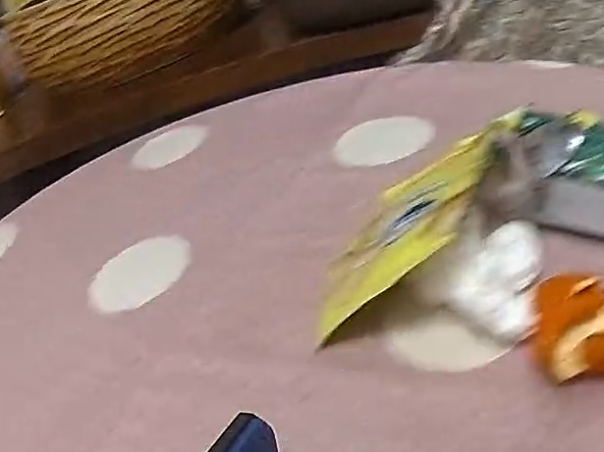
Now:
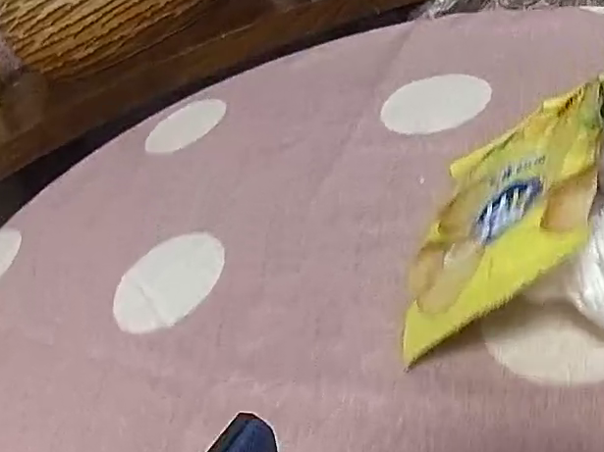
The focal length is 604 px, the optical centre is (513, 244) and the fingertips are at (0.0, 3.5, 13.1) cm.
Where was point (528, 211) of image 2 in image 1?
[417, 224]
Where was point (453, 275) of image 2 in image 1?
[356, 276]
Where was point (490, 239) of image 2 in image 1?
[385, 247]
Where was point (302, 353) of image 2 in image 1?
[237, 335]
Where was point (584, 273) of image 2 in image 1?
[460, 277]
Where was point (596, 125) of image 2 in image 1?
[484, 157]
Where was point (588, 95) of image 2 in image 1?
[489, 133]
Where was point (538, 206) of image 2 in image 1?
[425, 220]
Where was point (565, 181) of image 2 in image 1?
[449, 201]
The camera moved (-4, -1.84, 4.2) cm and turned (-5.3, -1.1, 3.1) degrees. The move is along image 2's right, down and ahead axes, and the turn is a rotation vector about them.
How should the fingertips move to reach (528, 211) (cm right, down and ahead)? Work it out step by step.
In image 1: (417, 224)
Lens distortion: small
With the camera's turn undone = (417, 224) rotated by (5.3, 1.1, -3.1) degrees = (426, 173)
Disparity in x = 426 - 528 = -102 px
Pixels from centre = 426 - 513 = -87 px
Depth = (focal length * move right - pixels from centre * move ahead) / disparity = (604 * (-4) - (-87) * 4.2) / (-102) = (-2416 - (-365.4)) / (-102) = -2050.6 / (-102) = 20.1 cm
Right of the camera = (x - centre x) * depth / focal length = (528 - 513) * 20.1 / 604 = 0.5 cm
Down from the camera = (y - centre y) * depth / focal length = (211 - 244) * 20.1 / 604 = -1.1 cm
Offset = (right, down, depth) - fingertips = (0.5, -1.1, 20.1) - (0.0, 3.5, 13.1) = (0.5, -4.6, 7.0) cm
Is that point where the fingertips would close? no
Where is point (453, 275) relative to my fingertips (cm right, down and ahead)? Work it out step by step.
In image 1: (356, 276)
Lens distortion: small
With the camera's turn undone = (356, 276) rotated by (5.3, 1.1, -3.1) degrees = (369, 228)
Disparity in x = 369 - 453 = -84 px
Pixels from centre = 369 - 513 = -144 px
Depth = (focal length * move right - pixels from centre * move ahead) / disparity = (604 * (-4) - (-144) * 4.2) / (-84) = (-2416 - (-604.8)) / (-84) = -1811.2 / (-84) = 21.6 cm
Right of the camera = (x - centre x) * depth / focal length = (453 - 513) * 21.6 / 604 = -2.1 cm
Down from the camera = (y - centre y) * depth / focal length = (275 - 244) * 21.6 / 604 = 1.1 cm
Offset = (right, down, depth) - fingertips = (-2.1, 1.1, 21.6) - (0.0, 3.5, 13.1) = (-2.1, -2.4, 8.5) cm
Is that point where the fingertips would close? no
